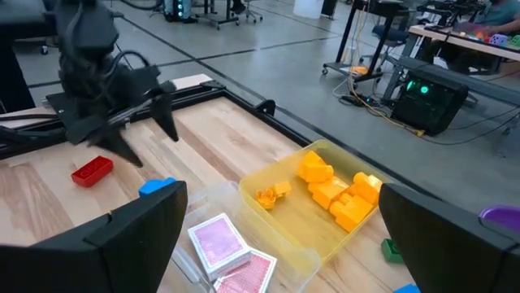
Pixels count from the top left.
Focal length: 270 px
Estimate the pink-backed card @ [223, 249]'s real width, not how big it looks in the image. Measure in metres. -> Around 0.064 m.
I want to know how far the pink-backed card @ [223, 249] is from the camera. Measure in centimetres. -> Around 37.9 cm.
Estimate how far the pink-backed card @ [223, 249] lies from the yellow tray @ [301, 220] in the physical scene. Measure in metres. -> Around 0.170 m.
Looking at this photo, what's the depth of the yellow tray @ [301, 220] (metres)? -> Around 0.489 m.
